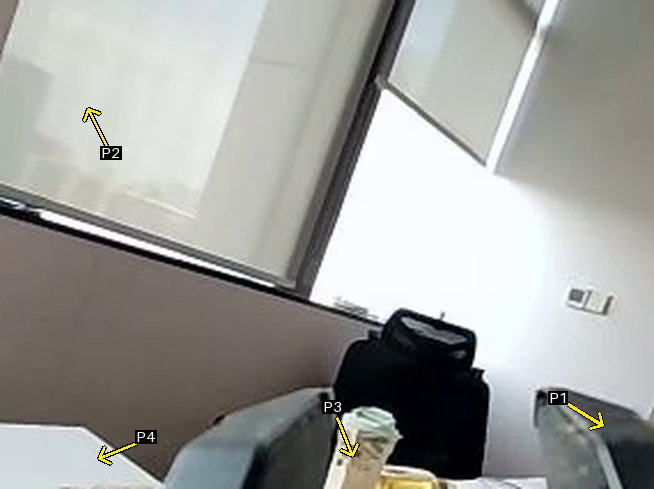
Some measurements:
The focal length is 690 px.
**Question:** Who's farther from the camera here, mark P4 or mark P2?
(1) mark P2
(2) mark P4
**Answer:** (1)

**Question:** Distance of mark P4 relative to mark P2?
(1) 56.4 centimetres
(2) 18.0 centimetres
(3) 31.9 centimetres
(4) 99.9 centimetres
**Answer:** (4)

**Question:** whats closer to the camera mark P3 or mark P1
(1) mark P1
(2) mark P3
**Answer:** (1)

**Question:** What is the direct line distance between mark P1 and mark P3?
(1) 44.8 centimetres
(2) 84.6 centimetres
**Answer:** (2)

